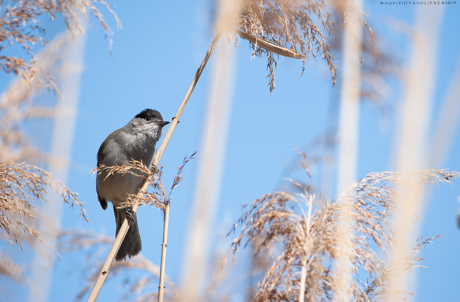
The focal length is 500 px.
Work out which of the bird at <127, 184> and the surface at <328, 215> is closer to the camera.
=> the surface at <328, 215>
Quick one: depth of the surface at <147, 199>? I need it in inches.
=> 10.2 inches
In this picture, how far from the camera is the surface at <418, 90>? I need it in inches.
=> 9.1 inches
